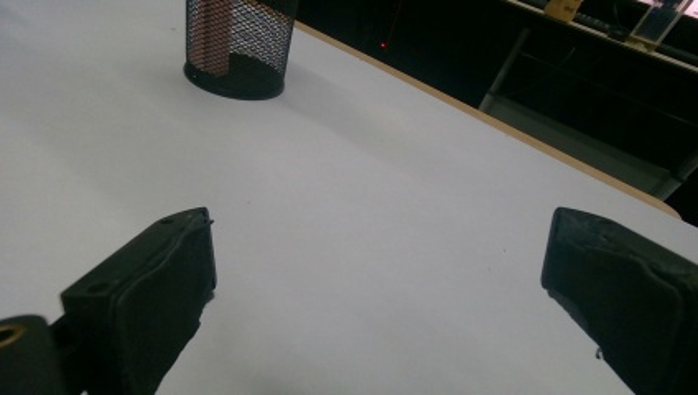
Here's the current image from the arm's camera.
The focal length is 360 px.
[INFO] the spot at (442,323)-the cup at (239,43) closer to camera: the spot at (442,323)
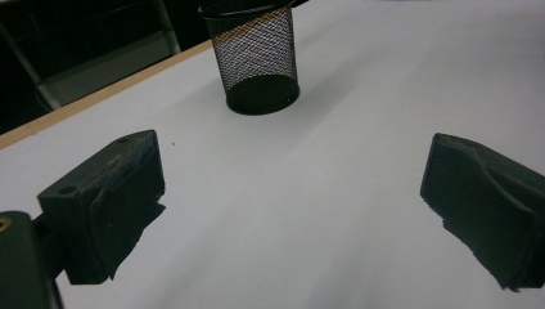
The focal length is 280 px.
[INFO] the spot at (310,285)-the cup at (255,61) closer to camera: the spot at (310,285)
